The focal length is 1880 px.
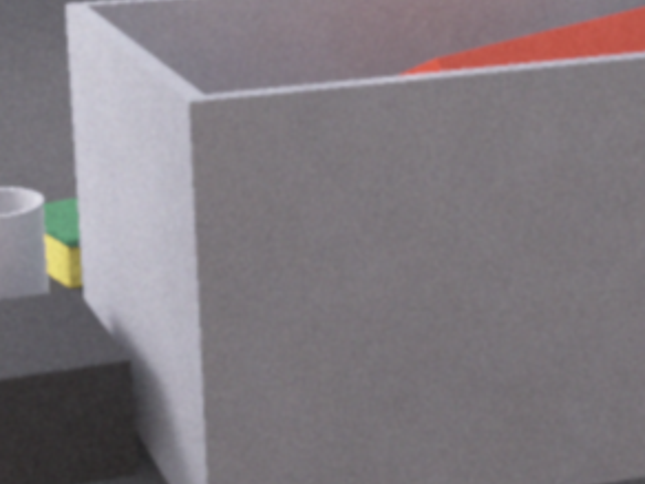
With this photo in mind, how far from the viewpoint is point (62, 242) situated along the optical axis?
1300mm

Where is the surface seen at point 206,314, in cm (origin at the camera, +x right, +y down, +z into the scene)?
(-5.4, 3.4, 87.6)

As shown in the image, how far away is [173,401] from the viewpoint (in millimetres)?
951

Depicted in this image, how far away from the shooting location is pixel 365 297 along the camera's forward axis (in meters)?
0.899

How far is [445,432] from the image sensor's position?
93.2cm

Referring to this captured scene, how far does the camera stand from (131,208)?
99.9 cm

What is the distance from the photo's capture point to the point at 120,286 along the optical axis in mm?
1054

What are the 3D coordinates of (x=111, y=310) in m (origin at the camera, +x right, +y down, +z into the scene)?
(-0.122, 0.039, 1.088)

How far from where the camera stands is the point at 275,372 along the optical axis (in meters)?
0.895

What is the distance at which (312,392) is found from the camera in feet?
2.966

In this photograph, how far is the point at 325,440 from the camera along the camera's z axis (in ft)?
2.996

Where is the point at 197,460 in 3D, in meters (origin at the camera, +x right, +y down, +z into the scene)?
(-0.060, 0.105, 0.913)
